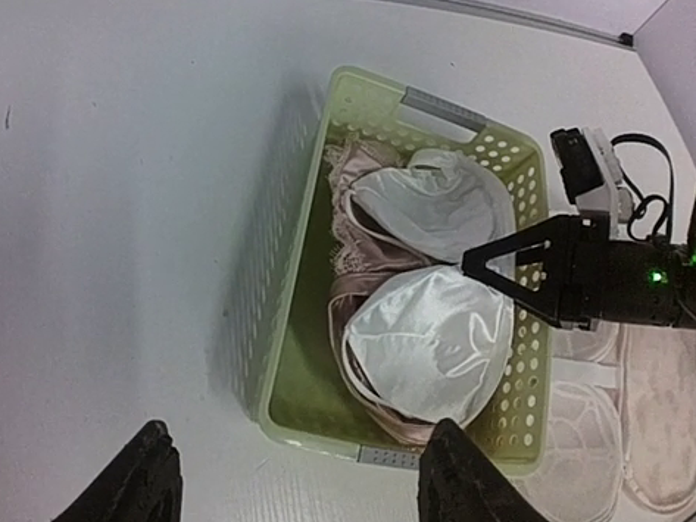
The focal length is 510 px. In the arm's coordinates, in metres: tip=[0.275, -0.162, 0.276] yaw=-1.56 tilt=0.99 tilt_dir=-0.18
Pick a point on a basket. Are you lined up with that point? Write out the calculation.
Basket: pixel (305, 406)
Going straight down, the gripper lands at: (194, 447)
Offset right in the picture: about 0.079 m
Offset up in the picture: about 0.034 m
Picture right, in the arm's axes = (cos(yaw), sin(yaw)) = (cos(-1.56), sin(-1.56)) = (0.011, -1.000)
Picture up, in the arm's axes = (-sin(yaw), cos(yaw)) = (1.000, 0.011)
Move = offset right * picture right + offset up * picture up = 0.079 * (0.011, -1.000) + 0.034 * (1.000, 0.011) = (0.035, -0.079) m
Goal = tip + move = (0.275, -0.162) + (0.035, -0.079) = (0.310, -0.241) m
Length of the move = sqrt(0.035^2 + (-0.079)^2) = 0.086 m
Lined up (within 0.02 m)? 0.086 >= 0.02, so no
